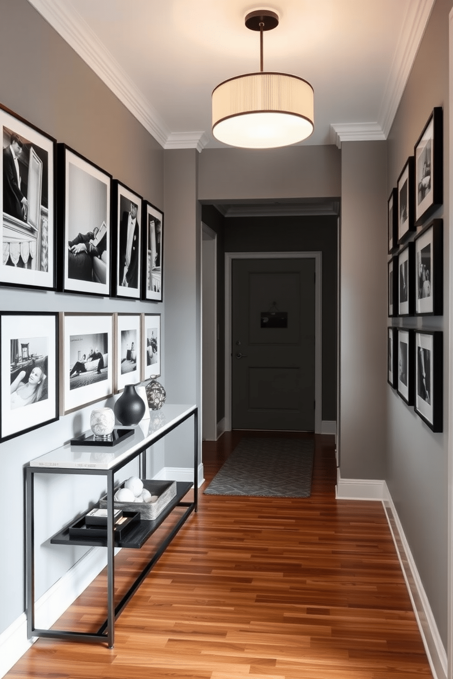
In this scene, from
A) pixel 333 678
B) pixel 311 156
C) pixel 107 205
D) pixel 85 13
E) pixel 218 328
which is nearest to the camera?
pixel 333 678

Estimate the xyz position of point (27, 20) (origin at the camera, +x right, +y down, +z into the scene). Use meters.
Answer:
(-0.79, -1.26, 2.44)

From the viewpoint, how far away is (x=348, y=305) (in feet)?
14.6

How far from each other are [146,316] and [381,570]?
2.13m

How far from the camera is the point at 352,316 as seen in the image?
4441 mm

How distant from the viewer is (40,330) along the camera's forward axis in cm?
252

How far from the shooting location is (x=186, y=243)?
4676 millimetres

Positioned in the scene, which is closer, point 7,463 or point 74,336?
point 7,463

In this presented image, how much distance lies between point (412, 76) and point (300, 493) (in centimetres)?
287

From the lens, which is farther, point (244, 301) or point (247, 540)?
point (244, 301)

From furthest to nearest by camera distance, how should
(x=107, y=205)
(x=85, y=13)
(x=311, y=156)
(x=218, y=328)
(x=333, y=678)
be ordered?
(x=218, y=328), (x=311, y=156), (x=107, y=205), (x=85, y=13), (x=333, y=678)

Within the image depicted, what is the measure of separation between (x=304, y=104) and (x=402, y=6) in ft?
2.16

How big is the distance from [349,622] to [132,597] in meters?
1.00

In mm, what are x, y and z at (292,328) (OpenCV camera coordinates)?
(749, -128, 7055)

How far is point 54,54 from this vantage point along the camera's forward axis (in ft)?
8.86

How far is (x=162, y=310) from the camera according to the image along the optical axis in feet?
15.2

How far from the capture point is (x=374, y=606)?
2.78 meters

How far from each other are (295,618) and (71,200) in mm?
2098

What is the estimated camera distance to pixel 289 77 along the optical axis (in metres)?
2.51

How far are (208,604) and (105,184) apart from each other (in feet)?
7.08

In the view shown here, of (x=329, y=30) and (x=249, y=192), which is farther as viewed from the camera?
(x=249, y=192)

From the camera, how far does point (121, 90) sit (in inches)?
140

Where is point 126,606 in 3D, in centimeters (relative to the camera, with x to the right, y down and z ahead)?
(-45, 121, 279)
